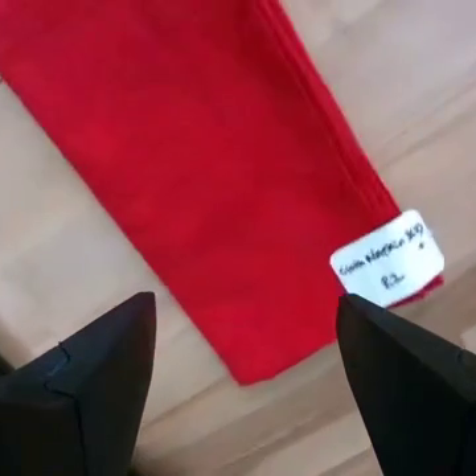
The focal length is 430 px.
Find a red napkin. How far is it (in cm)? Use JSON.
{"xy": [172, 90], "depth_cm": 19.0}
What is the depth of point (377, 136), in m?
0.21
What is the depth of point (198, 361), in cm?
24.3
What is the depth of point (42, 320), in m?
0.23
